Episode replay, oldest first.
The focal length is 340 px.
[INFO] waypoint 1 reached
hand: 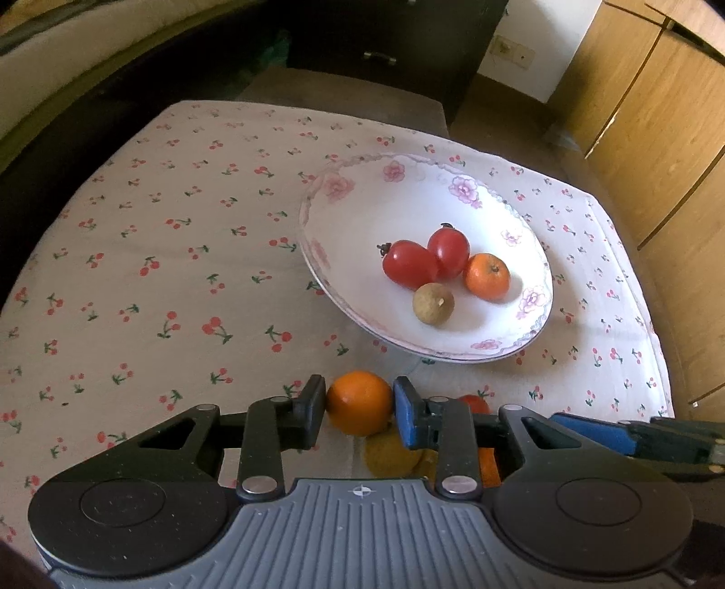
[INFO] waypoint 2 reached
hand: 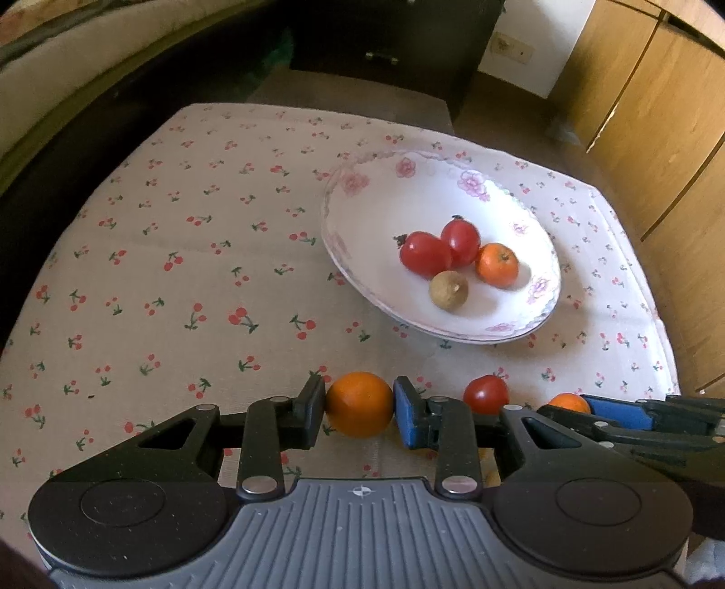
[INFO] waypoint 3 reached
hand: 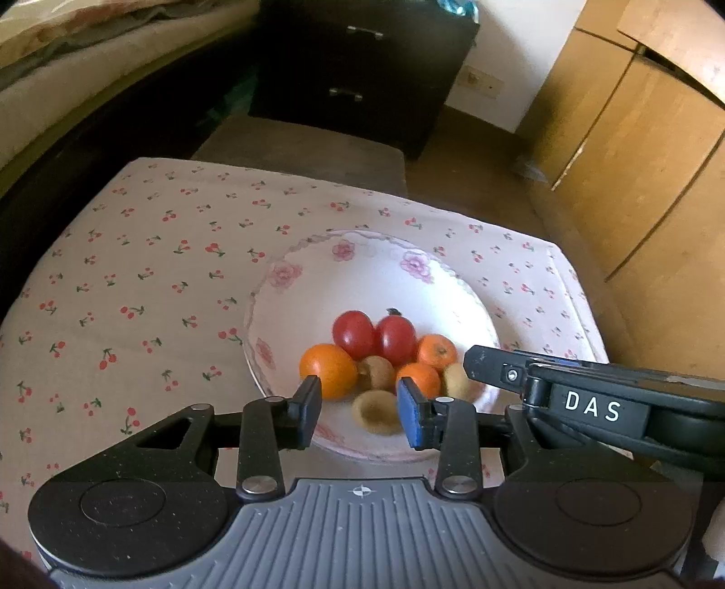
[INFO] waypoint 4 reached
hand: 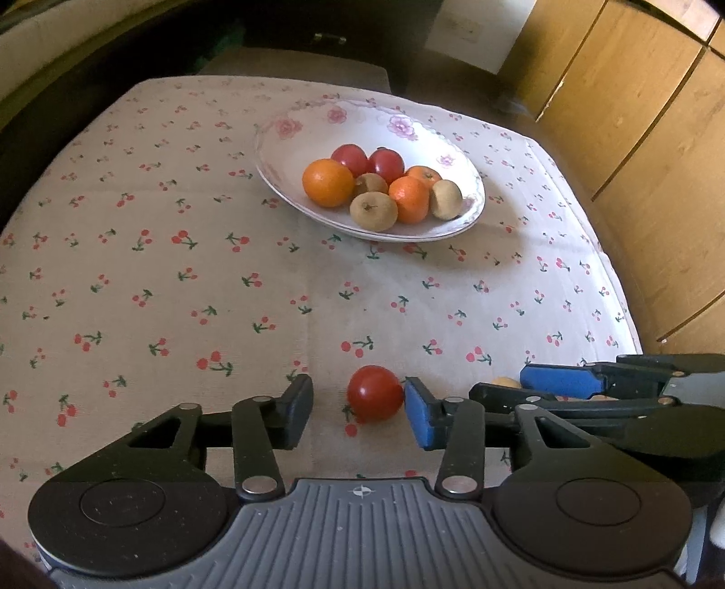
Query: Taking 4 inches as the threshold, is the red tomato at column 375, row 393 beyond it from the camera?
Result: yep
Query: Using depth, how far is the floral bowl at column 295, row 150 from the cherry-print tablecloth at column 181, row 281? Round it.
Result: 6 inches
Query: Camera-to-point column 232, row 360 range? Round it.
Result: 7 inches
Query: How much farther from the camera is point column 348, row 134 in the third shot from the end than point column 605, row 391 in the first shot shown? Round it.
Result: 4 inches
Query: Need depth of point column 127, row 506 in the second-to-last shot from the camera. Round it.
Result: 2 inches
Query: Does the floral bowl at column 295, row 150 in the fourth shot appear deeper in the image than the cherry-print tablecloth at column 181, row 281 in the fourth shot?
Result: yep
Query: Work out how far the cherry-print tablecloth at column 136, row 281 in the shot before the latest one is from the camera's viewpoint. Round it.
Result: 9 inches
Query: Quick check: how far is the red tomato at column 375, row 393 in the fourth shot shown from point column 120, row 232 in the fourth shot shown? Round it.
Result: 8 inches
